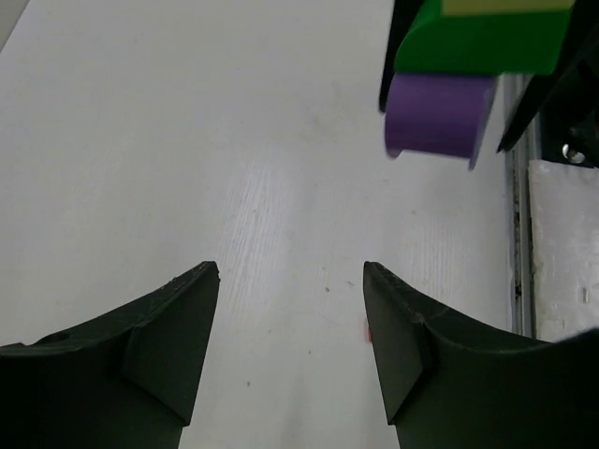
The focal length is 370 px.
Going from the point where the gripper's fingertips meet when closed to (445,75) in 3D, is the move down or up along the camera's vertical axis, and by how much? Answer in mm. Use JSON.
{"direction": "up", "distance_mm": 67}

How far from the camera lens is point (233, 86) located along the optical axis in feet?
1.621

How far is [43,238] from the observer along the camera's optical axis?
0.416m

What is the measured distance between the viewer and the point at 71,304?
395mm

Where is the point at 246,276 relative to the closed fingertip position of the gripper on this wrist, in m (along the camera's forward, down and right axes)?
(0.264, 0.036, -0.057)

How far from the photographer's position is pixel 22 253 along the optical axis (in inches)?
16.11

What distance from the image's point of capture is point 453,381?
0.200 feet

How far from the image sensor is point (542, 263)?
0.438 m

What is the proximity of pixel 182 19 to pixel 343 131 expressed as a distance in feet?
0.960

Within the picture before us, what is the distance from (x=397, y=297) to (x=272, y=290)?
1.044 ft

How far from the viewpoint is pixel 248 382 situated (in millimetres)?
379

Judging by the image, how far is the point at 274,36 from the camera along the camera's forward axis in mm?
524

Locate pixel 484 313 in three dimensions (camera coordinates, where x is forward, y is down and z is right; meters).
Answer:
(0.414, 0.096, 0.208)

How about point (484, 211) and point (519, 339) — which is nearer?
point (519, 339)

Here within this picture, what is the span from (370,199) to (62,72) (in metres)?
0.444

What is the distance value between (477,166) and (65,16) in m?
0.611

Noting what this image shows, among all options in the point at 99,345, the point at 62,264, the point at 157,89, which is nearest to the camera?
the point at 99,345

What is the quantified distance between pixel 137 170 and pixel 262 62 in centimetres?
22.7

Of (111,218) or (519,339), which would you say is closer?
(519,339)

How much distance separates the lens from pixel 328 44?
1.722ft

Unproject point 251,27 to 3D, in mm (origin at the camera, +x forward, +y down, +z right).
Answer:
(528, -294, -74)

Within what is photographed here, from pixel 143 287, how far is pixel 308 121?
28.8 cm

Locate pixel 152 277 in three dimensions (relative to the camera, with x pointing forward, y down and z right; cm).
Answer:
(40.8, 5.3, -16.8)

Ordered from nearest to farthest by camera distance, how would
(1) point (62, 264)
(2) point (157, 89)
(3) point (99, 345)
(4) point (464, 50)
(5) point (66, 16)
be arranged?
(3) point (99, 345) → (4) point (464, 50) → (1) point (62, 264) → (2) point (157, 89) → (5) point (66, 16)

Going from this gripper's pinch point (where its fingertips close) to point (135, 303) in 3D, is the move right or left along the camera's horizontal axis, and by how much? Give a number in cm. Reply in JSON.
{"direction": "left", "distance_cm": 4.0}

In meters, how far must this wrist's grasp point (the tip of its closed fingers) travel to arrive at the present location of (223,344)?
0.274
